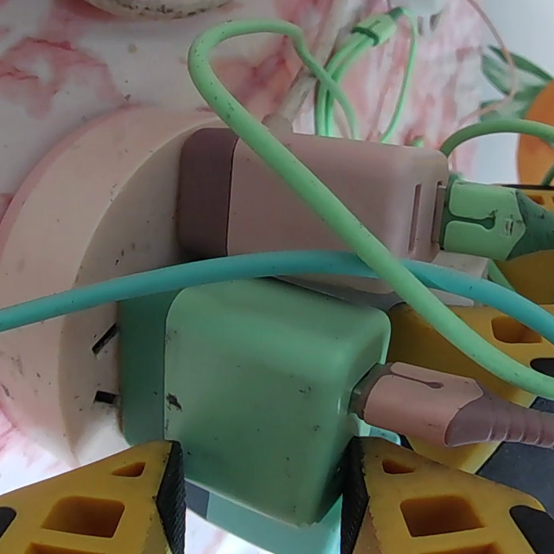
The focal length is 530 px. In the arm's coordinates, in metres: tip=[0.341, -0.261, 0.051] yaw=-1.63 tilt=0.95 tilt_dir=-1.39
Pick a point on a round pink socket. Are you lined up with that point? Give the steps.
Round pink socket: at (83, 203)
Where the gripper would land if lowered vertically: (161, 411)
Offset right in the picture ≈ -0.001 m
Offset up in the picture ≈ 0.042 m
Picture right, in the arm's axes = (cos(yaw), sin(yaw)) = (cos(-1.63), sin(-1.63)) = (-0.059, -0.998)
Picture up, in the arm's axes = (-sin(yaw), cos(yaw)) = (0.998, -0.059)
Move = offset right × picture right + offset up × picture up = -0.001 × (-0.059, -0.998) + 0.042 × (0.998, -0.059) = (0.042, -0.001) m
Goal = tip + move = (0.341, -0.261) + (0.042, -0.001) = (0.383, -0.262) m
Length of the move = √(0.042² + (-0.001)²) = 0.042 m
Lined up (within 0.02 m)? 0.042 ≥ 0.02, so no
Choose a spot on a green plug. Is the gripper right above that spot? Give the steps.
Green plug: at (256, 377)
Where the gripper would land if lowered vertically: (161, 411)
Offset right in the picture ≈ -0.002 m
Offset up in the picture ≈ 0.021 m
Picture right, in the arm's axes = (cos(yaw), sin(yaw)) = (cos(-1.63), sin(-1.63)) = (-0.059, -0.998)
Picture up, in the arm's axes = (-sin(yaw), cos(yaw)) = (0.998, -0.059)
Move = offset right × picture right + offset up × picture up = -0.002 × (-0.059, -0.998) + 0.021 × (0.998, -0.059) = (0.021, 0.001) m
Goal = tip + move = (0.341, -0.261) + (0.021, 0.001) = (0.362, -0.260) m
Length of the move = √(0.021² + 0.001²) = 0.021 m
Lined up (within 0.02 m)? 0.021 ≥ 0.02, so no
